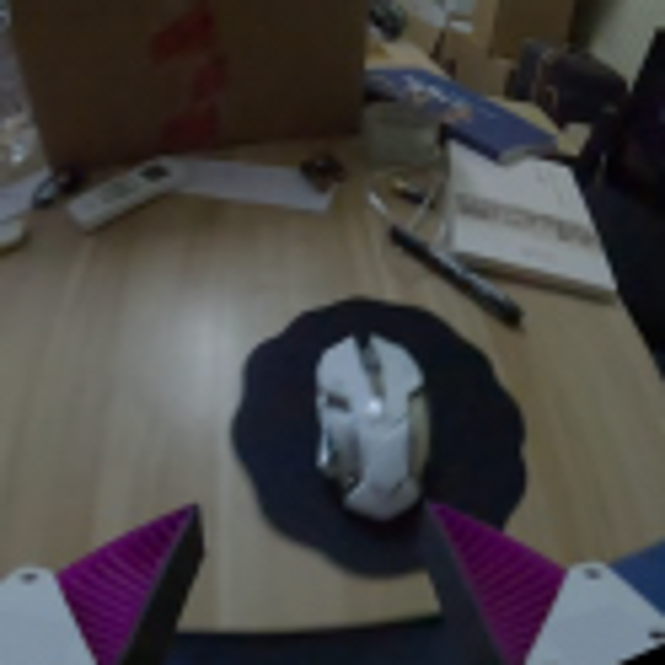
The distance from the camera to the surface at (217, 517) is 26 centimeters.
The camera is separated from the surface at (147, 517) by 26 centimeters.
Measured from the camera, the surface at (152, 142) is 51 centimeters away.
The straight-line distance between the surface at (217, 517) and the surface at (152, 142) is 45 centimeters.
